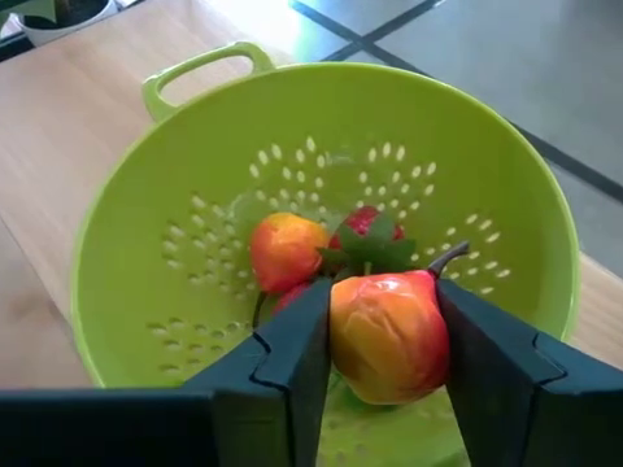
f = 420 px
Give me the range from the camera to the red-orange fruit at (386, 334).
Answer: 84 millimetres
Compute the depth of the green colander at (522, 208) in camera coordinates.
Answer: 141 millimetres
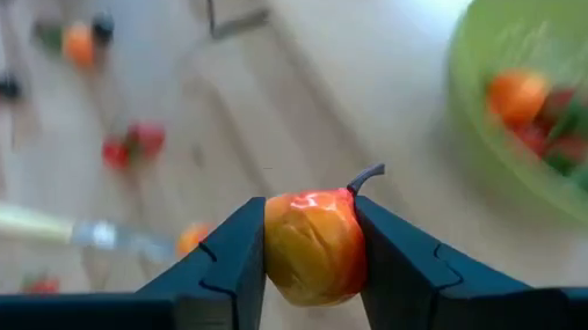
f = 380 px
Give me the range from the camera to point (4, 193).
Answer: 334 millimetres
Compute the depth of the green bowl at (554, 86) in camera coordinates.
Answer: 235 millimetres
